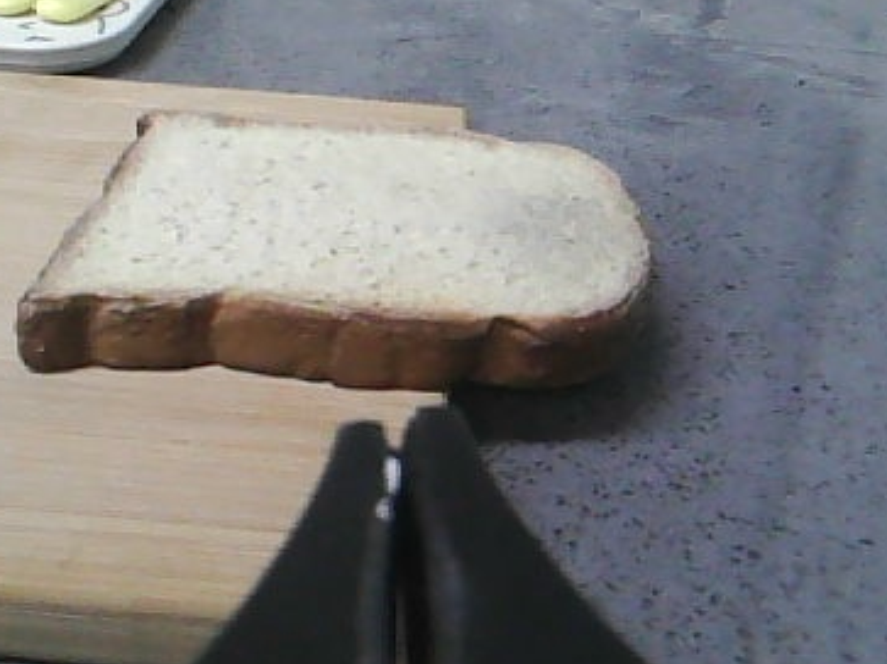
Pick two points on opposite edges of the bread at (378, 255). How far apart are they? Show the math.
Physical size ≈ 13.5 cm
Opposite edges: (63, 239), (649, 270)
Size in the image = √((649 − 63)² + (270 − 239)²) = 587 px
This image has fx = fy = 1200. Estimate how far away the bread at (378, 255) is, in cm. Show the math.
Depth = focal length × physical size / size in the image = 1200 × 13.5 / 587 = 27.6 cm
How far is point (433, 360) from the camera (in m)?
0.25
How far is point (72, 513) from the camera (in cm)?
21.8
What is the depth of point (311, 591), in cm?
8.1
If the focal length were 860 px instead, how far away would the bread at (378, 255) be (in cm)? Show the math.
Depth = focal length × physical size / size in the image = 860 × 13.5 / 587 = 19.8 cm
